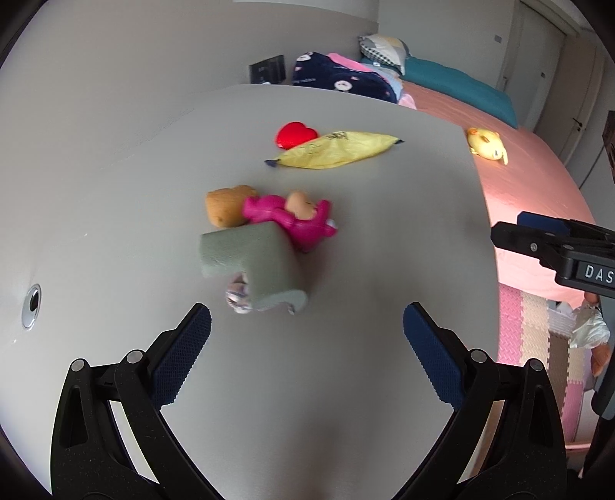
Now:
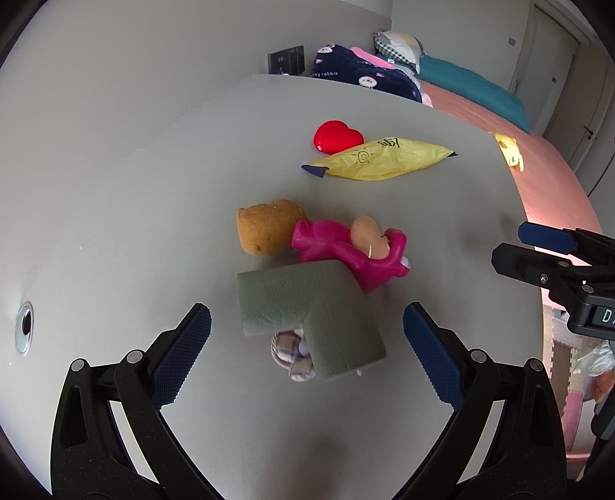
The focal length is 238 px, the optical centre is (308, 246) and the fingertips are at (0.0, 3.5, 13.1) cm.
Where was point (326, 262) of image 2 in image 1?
[264, 223]
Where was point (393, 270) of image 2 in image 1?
[319, 229]
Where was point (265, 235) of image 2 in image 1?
[224, 209]
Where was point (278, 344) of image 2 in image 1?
[230, 288]
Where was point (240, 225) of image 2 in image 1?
[207, 203]
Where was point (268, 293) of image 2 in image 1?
[220, 245]
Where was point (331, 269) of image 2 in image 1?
[266, 226]
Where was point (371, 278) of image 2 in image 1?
[301, 235]
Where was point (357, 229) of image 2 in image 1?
[290, 199]
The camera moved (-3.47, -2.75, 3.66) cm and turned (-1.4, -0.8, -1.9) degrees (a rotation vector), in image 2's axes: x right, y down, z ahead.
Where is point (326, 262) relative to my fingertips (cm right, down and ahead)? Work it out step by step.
Same point in image 1: (264, 223)
Lens distortion: small
With the camera's turn undone = (264, 223) rotated by (1.4, 0.8, 1.9) degrees = (268, 216)
Disparity in x = 268 - 326 = -58 px
Pixels from centre = 268 - 308 = -40 px
Depth = (focal length * move right - pixels from centre * move ahead) / disparity = (238 * (-3.47) - (-40) * 3.66) / (-58) = (-825.86 - (-146.4)) / (-58) = -679.46 / (-58) = 11.7 cm
Right of the camera = (x - centre x) * depth / focal length = (326 - 308) * 11.7 / 238 = 0.9 cm
Down from the camera = (y - centre y) * depth / focal length = (262 - 246) * 11.7 / 238 = 0.8 cm
Offset = (right, down, depth) - fingertips = (0.9, 0.8, 11.7) - (0.0, 3.5, 13.1) = (0.9, -2.7, -1.4) cm
Would the fingertips close on that exact spot? no
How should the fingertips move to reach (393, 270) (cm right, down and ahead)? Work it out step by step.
Same point in image 1: (319, 229)
Lens distortion: small
With the camera's turn undone = (319, 229) rotated by (1.4, 0.8, 1.9) degrees = (323, 224)
Disparity in x = 323 - 393 = -70 px
Pixels from centre = 323 - 308 = 15 px
Depth = (focal length * move right - pixels from centre * move ahead) / disparity = (238 * (-3.47) - 15 * 3.66) / (-70) = (-825.86 - 54.9) / (-70) = -880.76 / (-70) = 12.6 cm
Right of the camera ~ 4.7 cm
Down from the camera ~ 1.4 cm
Offset = (right, down, depth) - fingertips = (4.7, 1.4, 12.6) - (0.0, 3.5, 13.1) = (4.7, -2.1, -0.5) cm
Would the fingertips close on that exact spot? no
